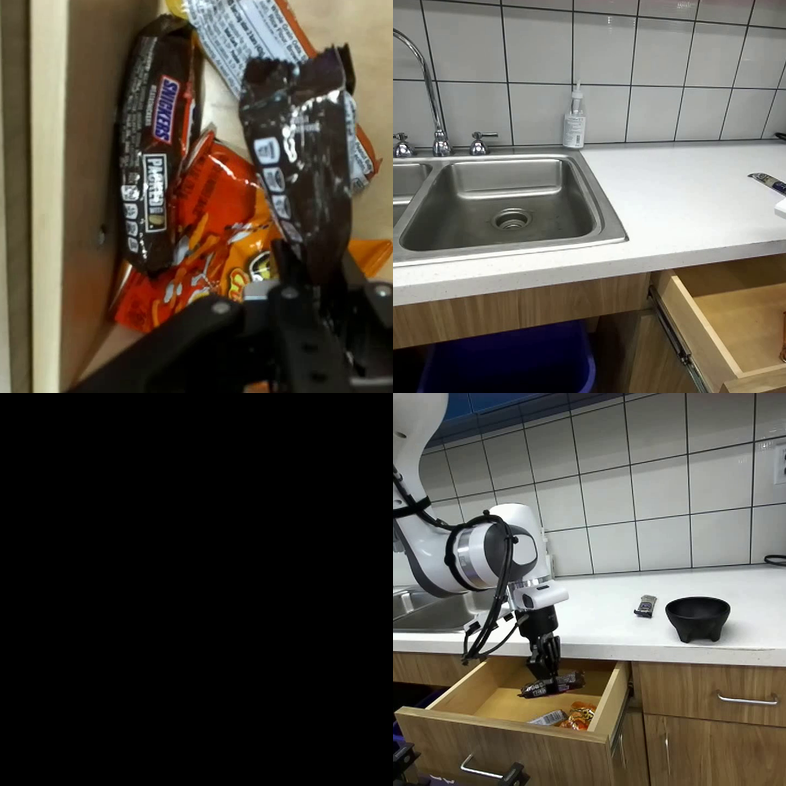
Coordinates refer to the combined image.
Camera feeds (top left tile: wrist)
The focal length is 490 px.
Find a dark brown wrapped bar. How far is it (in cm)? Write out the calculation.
Position in the image: (299, 145)
Edges: (295, 63), (301, 259)
Span in the image = √((301 - 295)² + (259 - 63)²) = 196 px
True span ≈ 5.2 cm
Depth = focal length × true span / span in the image = 490 × 5.2 / 196 = 13.0 cm
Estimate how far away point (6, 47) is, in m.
0.14
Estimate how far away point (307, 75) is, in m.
0.12
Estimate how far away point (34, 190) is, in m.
0.18
